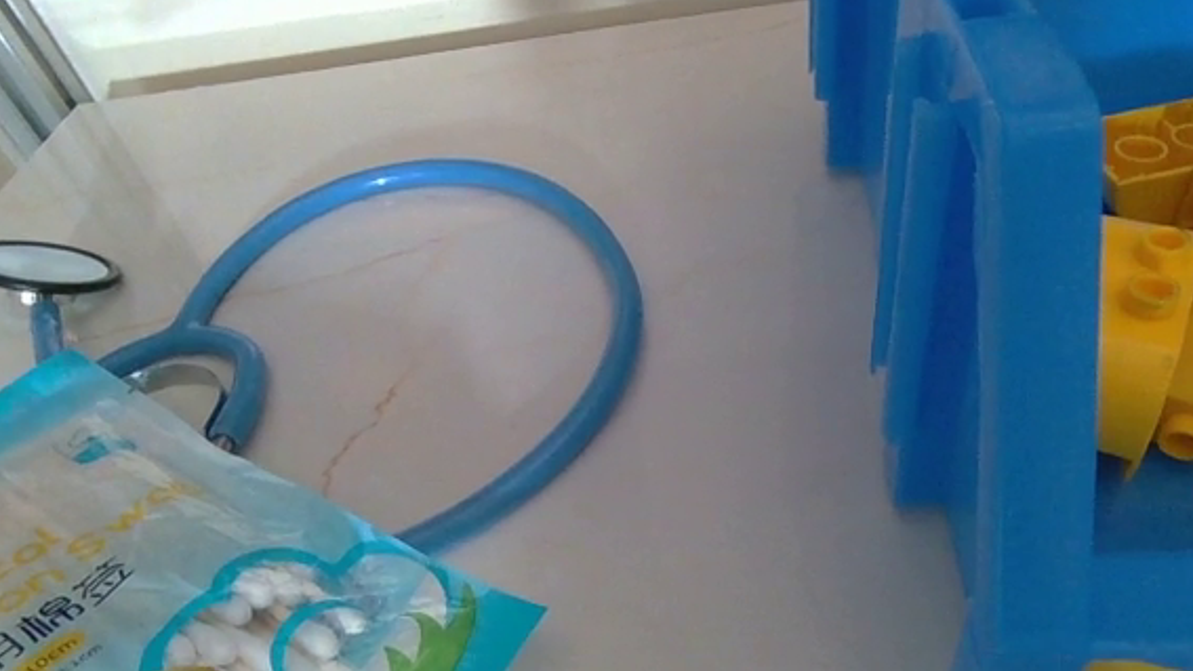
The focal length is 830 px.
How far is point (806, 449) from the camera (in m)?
0.204
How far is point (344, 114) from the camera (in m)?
0.360
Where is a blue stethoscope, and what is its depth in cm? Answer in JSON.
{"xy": [49, 274], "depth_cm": 27.2}
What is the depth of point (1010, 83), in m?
0.098
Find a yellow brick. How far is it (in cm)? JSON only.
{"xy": [1151, 263], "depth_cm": 17.0}
